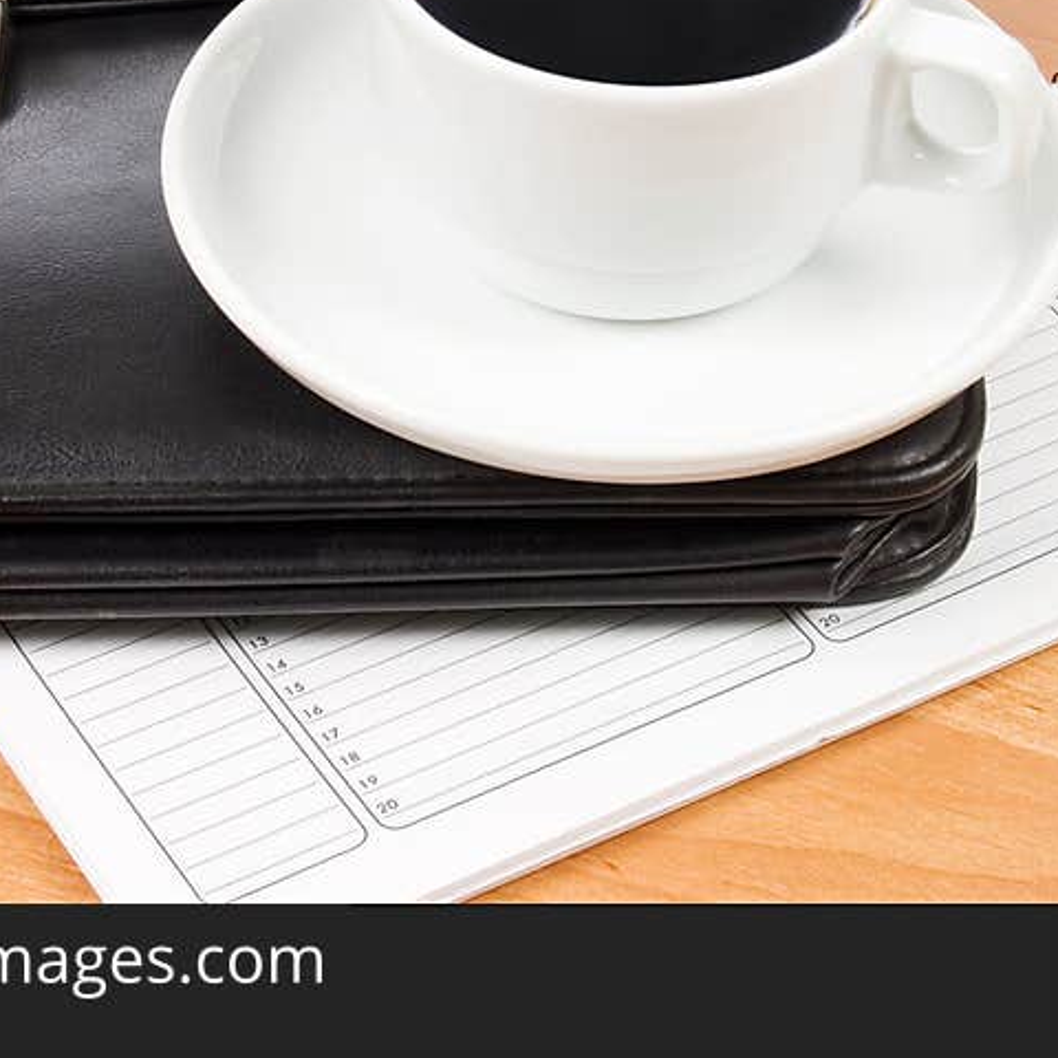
(1) Can you estimate how far the spot at x=281, y=849 is from the white saucer at x=538, y=366? Report lengths in mm. Tell me briefly.
Solution: Approximately 89 mm.
(2) Tell me how far into the scene the white coffee cup sits, measured from the camera. Report lengths in mm. Tell me briefly.
Solution: Maybe 543 mm.
(3) At what distance from the camera does the white saucer appear? Report lengths in mm. Tell me briefly.
Solution: Looks like 566 mm.
(4) The white coffee cup at x=697, y=142 is how far from the spot at x=726, y=25? Report lengths in mm. Tell me briefly.
Solution: Just about 29 mm.
(5) what depth is the spot at x=726, y=25 at
Report lengths in mm. Tell me briefly.
Solution: About 563 mm.
(6) Give me the range from the camera to the spot at x=300, y=631. Report lengths in mm. Tell me briefly.
Solution: 580 mm, roughly.
